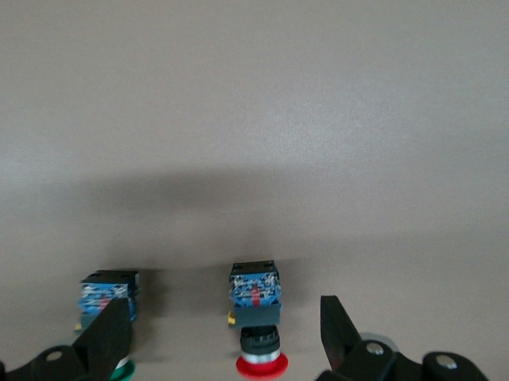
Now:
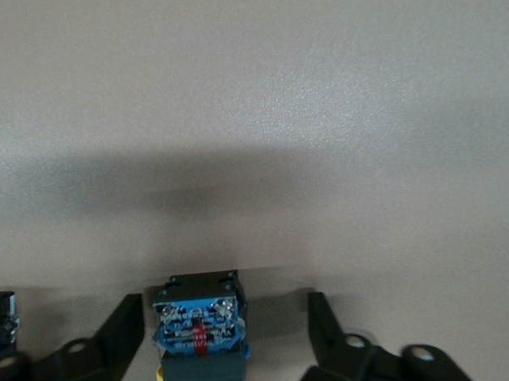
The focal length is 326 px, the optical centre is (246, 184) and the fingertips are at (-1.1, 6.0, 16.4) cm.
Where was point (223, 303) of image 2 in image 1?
[269, 276]
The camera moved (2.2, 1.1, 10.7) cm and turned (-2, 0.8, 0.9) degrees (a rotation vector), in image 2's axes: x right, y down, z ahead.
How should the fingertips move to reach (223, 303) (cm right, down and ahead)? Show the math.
In image 1: (269, 276)
Lens distortion: small
With the camera's turn undone = (269, 276) rotated by (2, -0.8, -0.9) degrees = (266, 263)
Parallax in x = 266 − 223 = 43 px
Pixels from centre = 266 − 246 = 20 px
Depth = (focal length × move right − pixels from centre × move ahead) / parallax = (326 × 2.2 − 20 × 10.7) / 43 = (717.2 − 214) / 43 = 503.2 / 43 = 11.7 cm
Right of the camera = (x − centre x) × depth / focal length = (223 − 246) × 11.7 / 326 = -0.8 cm
Down from the camera = (y − centre y) × depth / focal length = (303 − 184) × 11.7 / 326 = 4.3 cm
Offset = (right, down, depth) − fingertips = (-0.8, 4.3, 11.7) − (-1.1, 6.0, 16.4) = (0.3, -1.7, -4.7) cm
Between the fingers? no
